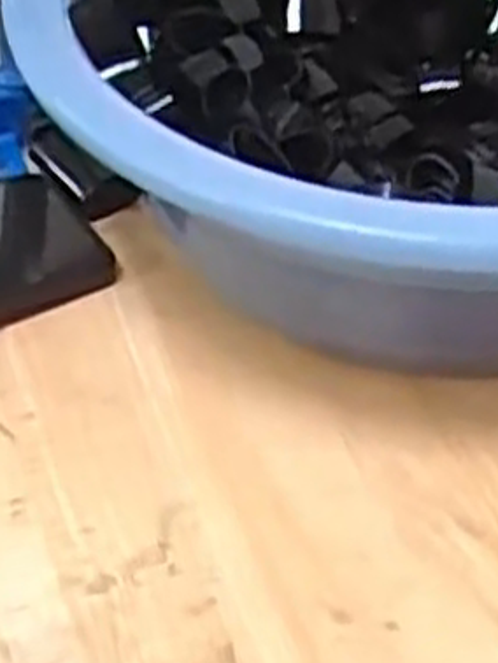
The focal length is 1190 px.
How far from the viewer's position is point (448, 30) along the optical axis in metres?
0.56

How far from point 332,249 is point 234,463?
10.0 centimetres

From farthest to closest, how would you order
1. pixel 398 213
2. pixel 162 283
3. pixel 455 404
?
pixel 162 283, pixel 455 404, pixel 398 213

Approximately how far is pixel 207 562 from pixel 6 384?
0.12 m

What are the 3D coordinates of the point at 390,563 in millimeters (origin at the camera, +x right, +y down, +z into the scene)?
(48, 79, 398)

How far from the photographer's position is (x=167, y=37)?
0.51m

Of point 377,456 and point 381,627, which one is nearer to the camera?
point 381,627

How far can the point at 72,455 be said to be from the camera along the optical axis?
450 millimetres

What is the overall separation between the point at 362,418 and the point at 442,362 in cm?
4.0

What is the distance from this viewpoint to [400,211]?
0.37 meters

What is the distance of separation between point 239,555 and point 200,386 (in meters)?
0.09

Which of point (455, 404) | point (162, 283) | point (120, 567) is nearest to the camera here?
point (120, 567)

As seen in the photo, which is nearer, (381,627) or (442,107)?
(381,627)

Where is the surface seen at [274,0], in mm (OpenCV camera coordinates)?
(12, -147, 554)

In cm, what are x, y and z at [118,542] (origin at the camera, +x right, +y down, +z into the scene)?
(-4.5, 7.3, 41.4)

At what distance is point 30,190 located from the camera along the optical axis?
66.4cm

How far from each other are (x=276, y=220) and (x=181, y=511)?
0.12 metres

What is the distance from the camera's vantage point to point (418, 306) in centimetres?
42.5

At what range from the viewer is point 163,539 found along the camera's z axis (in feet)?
1.36

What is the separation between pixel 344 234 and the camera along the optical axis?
0.37 meters

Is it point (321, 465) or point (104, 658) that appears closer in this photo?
point (104, 658)

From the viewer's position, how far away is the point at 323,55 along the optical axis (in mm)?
554

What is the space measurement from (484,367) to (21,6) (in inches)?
8.97
